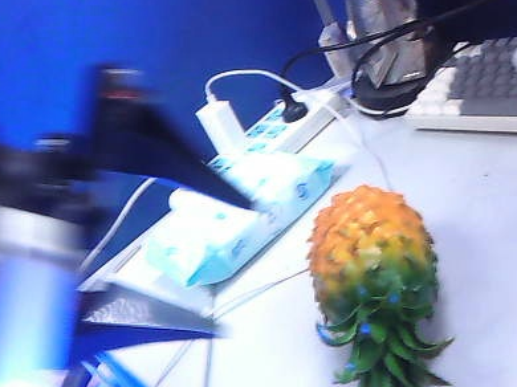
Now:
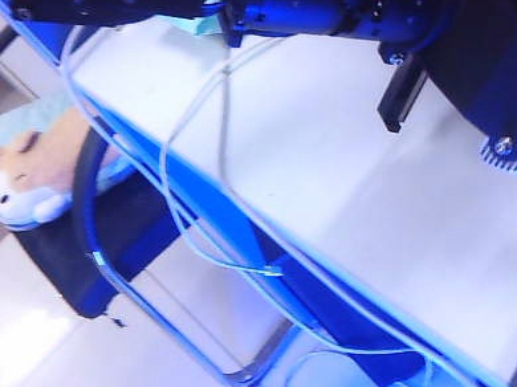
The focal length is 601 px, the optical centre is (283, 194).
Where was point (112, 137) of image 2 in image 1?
[96, 368]
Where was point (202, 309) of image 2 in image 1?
out of view
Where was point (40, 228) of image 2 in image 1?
out of view
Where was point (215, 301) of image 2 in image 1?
out of view
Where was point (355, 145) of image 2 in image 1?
out of view
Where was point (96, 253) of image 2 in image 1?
out of view
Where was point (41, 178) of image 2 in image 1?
out of view
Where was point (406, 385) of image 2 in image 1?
out of view
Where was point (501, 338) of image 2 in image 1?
out of view
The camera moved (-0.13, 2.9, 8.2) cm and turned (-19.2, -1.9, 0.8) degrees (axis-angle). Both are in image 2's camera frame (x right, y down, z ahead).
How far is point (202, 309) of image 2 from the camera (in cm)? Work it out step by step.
Same point in image 1: out of view, so can't triangulate
Depth ≈ 146.3 cm
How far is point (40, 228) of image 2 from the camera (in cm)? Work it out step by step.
Same point in image 1: out of view, so can't triangulate
Depth ≈ 103.7 cm
